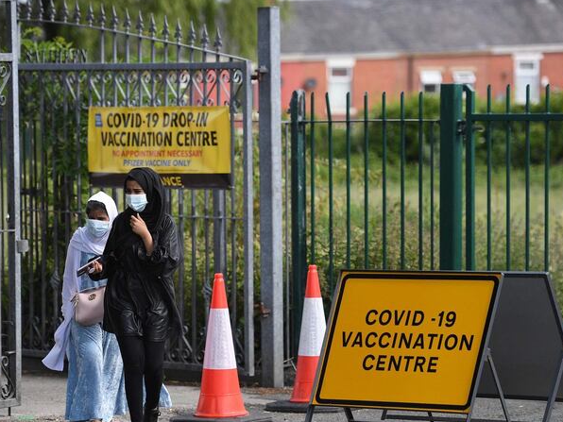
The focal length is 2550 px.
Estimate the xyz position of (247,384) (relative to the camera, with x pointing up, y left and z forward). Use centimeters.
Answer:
(-136, 26, 1990)

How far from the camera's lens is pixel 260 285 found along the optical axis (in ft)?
66.7

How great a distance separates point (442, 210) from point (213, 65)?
2135 mm

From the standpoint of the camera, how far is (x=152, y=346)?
14.7m

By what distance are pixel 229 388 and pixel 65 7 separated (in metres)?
5.85

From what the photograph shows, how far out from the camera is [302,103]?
66.7 ft

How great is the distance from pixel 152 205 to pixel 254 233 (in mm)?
7333

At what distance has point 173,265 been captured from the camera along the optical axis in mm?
14608

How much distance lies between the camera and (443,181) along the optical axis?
773 inches

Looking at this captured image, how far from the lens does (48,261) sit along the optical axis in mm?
21815

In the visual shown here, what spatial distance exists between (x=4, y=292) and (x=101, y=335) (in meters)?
7.60

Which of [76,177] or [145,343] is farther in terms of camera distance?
[76,177]

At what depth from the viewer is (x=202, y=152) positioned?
63.7 feet

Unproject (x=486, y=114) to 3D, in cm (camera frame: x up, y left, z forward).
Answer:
(71, -151, 1875)

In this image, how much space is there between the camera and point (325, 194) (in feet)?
86.4

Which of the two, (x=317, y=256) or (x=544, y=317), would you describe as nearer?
(x=544, y=317)

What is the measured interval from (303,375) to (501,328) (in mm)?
2994

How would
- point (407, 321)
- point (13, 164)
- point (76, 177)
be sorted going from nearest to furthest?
point (407, 321), point (13, 164), point (76, 177)

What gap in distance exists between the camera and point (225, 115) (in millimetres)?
19189

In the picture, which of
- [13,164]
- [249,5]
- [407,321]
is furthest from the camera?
[249,5]

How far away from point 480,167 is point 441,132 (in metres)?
44.8

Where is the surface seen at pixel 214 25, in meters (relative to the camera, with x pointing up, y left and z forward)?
(4.29, 1.54, 58.70)

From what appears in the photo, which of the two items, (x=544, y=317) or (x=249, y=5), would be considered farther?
(x=249, y=5)
